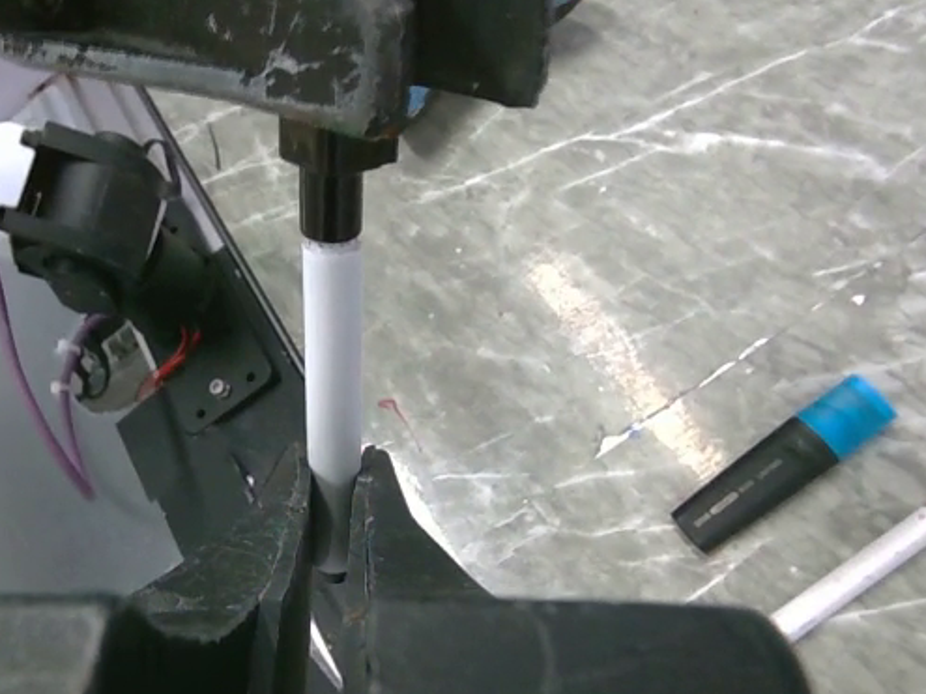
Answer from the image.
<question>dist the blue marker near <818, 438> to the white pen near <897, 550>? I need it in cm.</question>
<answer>~5.5 centimetres</answer>
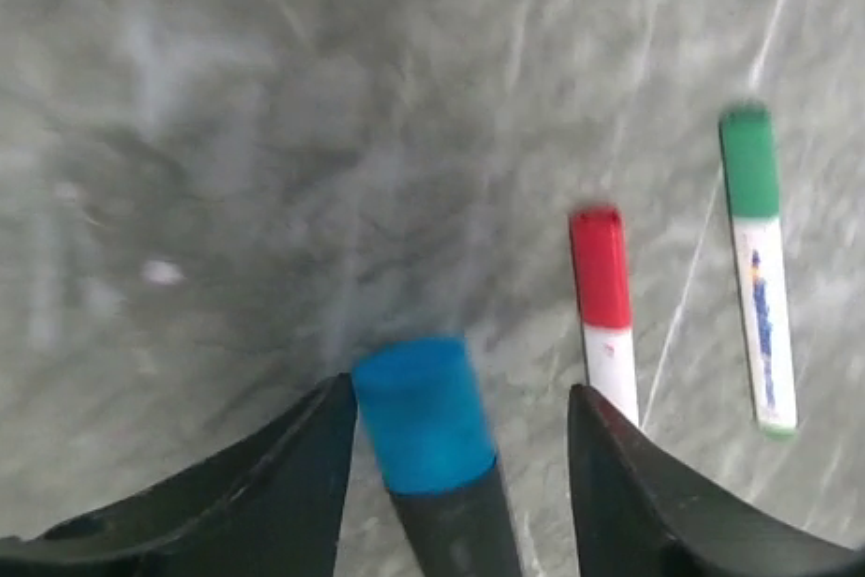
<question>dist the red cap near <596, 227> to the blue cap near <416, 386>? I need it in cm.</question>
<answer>~5.7 centimetres</answer>
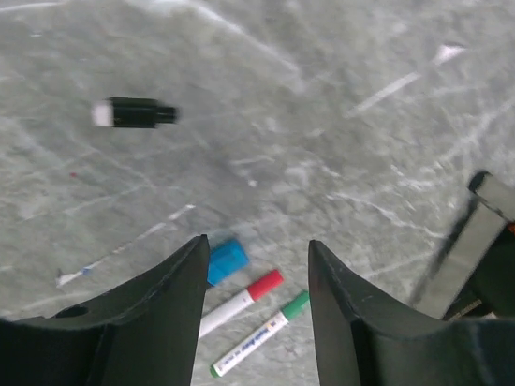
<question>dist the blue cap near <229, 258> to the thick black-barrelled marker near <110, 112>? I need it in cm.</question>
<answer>~12.6 centimetres</answer>
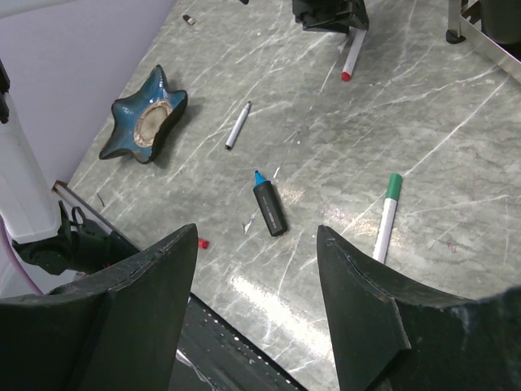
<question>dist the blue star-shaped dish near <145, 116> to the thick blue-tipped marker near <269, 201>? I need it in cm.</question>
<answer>~37.4 centimetres</answer>
